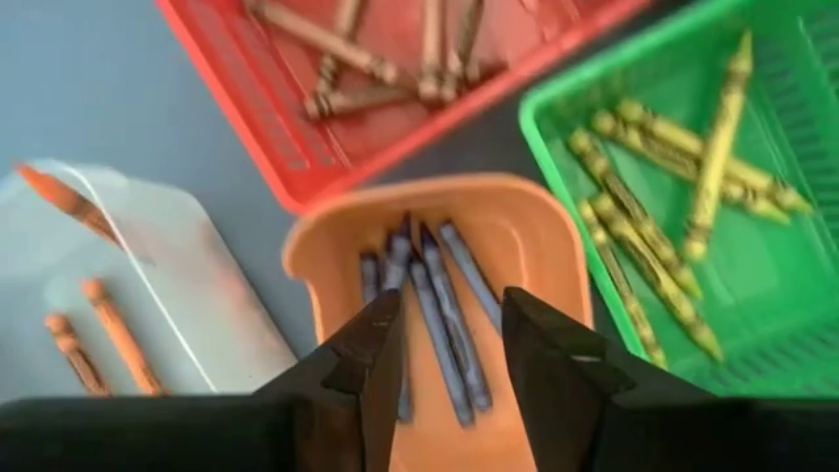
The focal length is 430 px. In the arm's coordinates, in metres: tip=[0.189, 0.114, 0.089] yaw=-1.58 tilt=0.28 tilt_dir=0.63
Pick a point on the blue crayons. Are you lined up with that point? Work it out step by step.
Blue crayons: at (439, 308)
Going straight down, the gripper lands at: (472, 251)
Offset right in the image ~ -0.015 m
Offset up in the image ~ -0.028 m
Image right, in the arm's axes = (cos(yaw), sin(yaw)) = (cos(-1.58), sin(-1.58)) = (-0.009, -1.000)
Image up, in the arm's axes = (-sin(yaw), cos(yaw)) = (1.000, -0.009)
Move = offset right * image right + offset up * image up = -0.015 * (-0.009, -1.000) + (-0.028) * (1.000, -0.009) = (-0.028, 0.015) m
New position = tip + move = (0.189, 0.114) + (-0.028, 0.015) = (0.161, 0.129) m
Length of the move = sqrt((-0.028)**2 + 0.015**2) = 0.032 m
Lined up (within 0.02 m)? 0.032 >= 0.02, so no
